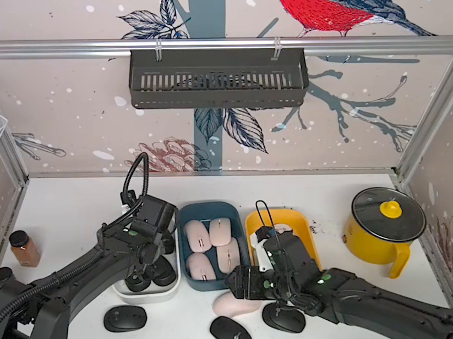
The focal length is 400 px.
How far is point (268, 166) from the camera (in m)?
1.262
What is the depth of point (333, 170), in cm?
127.4
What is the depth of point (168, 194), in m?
1.245
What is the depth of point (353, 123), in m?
1.150
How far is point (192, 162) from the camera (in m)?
1.252
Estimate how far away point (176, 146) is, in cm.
121.1
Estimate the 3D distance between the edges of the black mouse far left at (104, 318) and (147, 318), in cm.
9.7
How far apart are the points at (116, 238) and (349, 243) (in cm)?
65.8
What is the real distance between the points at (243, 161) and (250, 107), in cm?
18.8
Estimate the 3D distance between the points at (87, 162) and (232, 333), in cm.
69.4
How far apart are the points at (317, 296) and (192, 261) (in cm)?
42.5
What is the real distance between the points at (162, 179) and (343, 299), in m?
0.762
